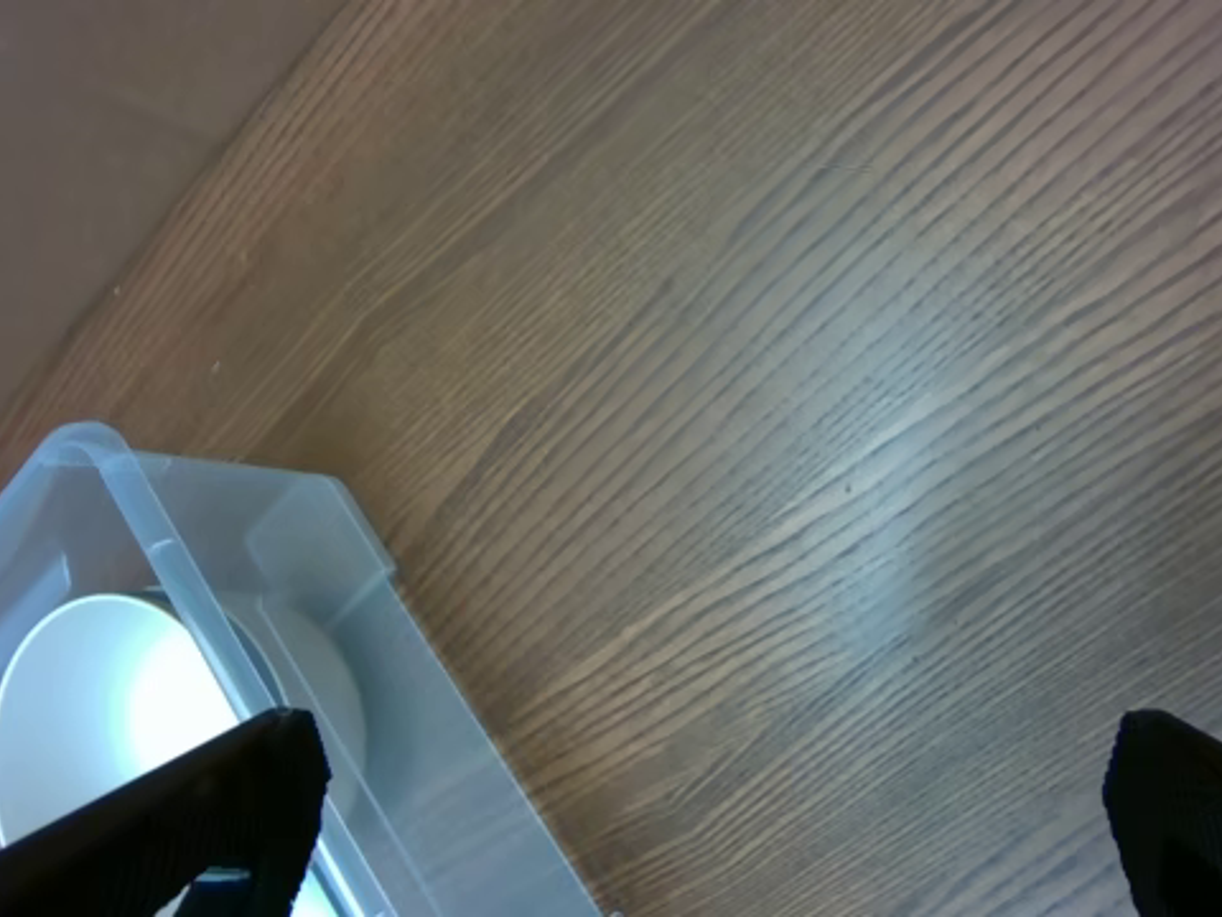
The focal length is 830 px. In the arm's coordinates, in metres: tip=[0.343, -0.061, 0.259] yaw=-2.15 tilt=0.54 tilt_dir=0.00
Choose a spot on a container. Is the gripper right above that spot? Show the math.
Container: at (215, 536)
Where the gripper would land: (907, 547)
Offset right in the picture ≈ -0.282 m
Offset up in the picture ≈ 0.004 m
Picture right, in the arm's axes = (cos(yaw), sin(yaw)) = (cos(-2.15), sin(-2.15)) = (-0.547, -0.837)
Picture up, in the arm's axes = (-sin(yaw), cos(yaw)) = (0.837, -0.547)
Move = offset right × picture right + offset up × picture up = -0.282 × (-0.547, -0.837) + 0.004 × (0.837, -0.547) = (0.158, 0.234) m
Goal = tip + move = (0.343, -0.061) + (0.158, 0.234) = (0.501, 0.173) m
Distance to move = √(0.158² + 0.234²) = 0.282 m
Lined up (within 0.02 m)? 0.282 ≥ 0.02, so no
